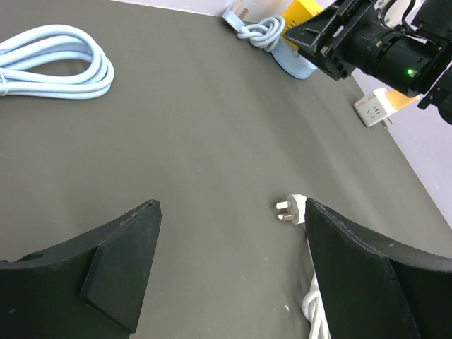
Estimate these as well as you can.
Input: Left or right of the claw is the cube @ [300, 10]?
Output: right
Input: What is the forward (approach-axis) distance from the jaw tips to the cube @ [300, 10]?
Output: 0.404 m
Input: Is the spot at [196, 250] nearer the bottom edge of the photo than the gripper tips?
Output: yes
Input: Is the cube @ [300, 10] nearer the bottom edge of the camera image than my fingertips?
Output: no
